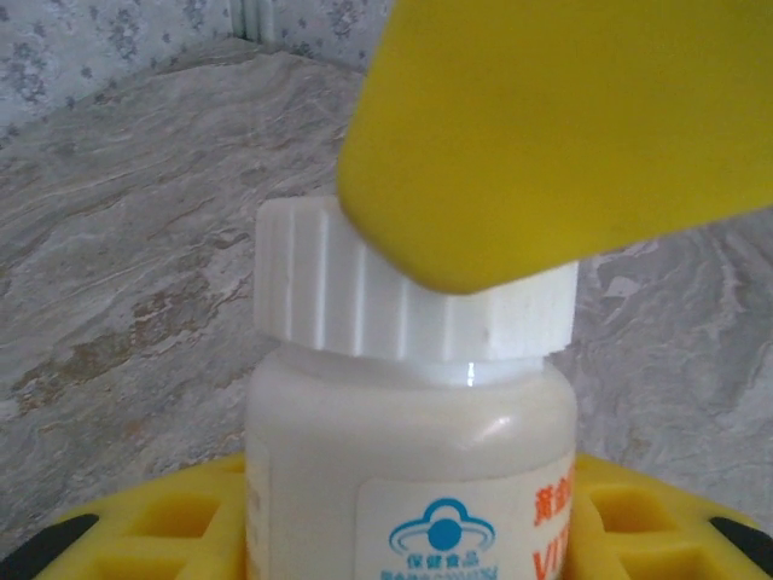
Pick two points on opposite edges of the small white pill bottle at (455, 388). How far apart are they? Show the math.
Actual span ≈ 4.1 cm
Edge pixels: (249, 388), (571, 388)
Span in the image = 571 − 249 = 322 px
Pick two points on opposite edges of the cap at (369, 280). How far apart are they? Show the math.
Actual span ≈ 4.1 cm
Edge pixels: (255, 261), (573, 316)
Span in the image = √((573 − 255)² + (316 − 261)²) = 323 px
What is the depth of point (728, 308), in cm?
36.7
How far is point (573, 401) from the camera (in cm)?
6.1
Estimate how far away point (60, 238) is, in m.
0.32
